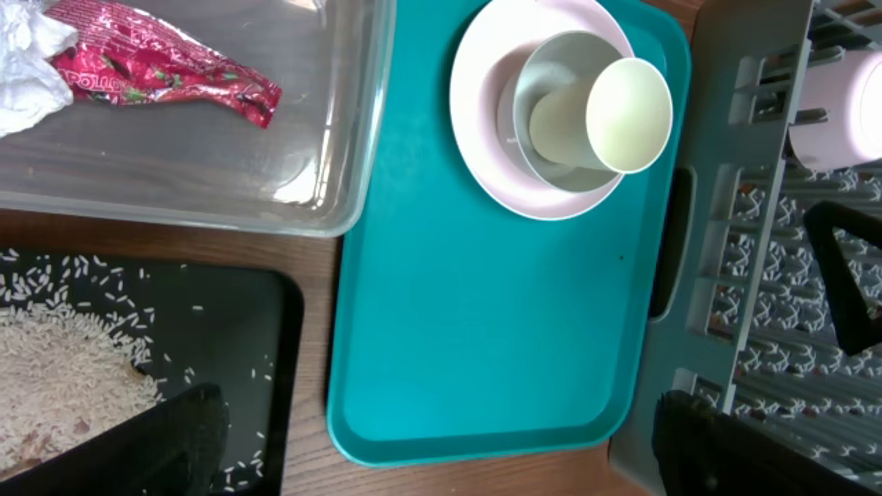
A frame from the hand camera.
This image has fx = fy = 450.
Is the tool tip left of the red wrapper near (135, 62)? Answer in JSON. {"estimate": false}
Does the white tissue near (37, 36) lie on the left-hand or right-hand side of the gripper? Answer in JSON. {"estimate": "left"}
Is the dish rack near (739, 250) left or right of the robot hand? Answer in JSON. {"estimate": "right"}
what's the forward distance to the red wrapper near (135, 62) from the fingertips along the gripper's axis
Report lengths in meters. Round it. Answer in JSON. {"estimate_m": 0.20}
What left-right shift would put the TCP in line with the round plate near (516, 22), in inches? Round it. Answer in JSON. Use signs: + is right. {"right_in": 2}
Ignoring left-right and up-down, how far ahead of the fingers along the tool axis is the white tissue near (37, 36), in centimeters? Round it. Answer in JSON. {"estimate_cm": 16}
